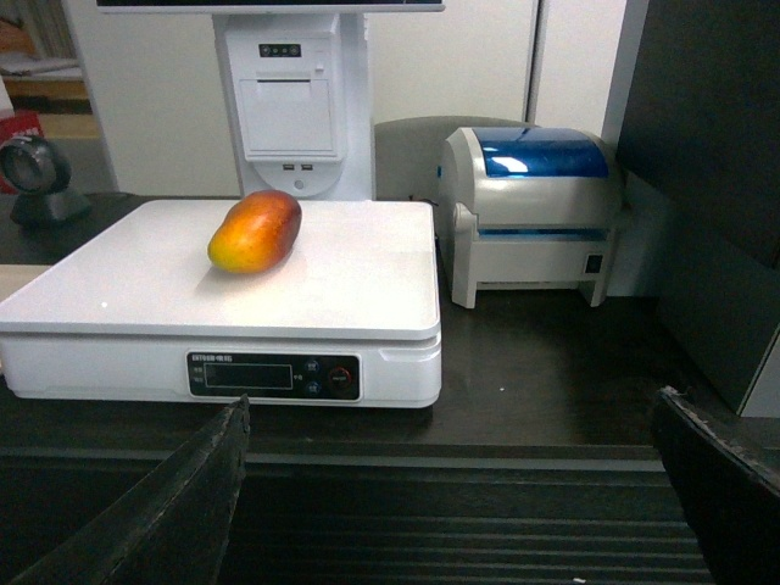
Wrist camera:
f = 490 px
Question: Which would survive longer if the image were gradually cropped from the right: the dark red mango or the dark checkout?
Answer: the dark red mango

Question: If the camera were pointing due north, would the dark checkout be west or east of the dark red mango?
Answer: east

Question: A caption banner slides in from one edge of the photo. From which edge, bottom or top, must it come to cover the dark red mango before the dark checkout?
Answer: top

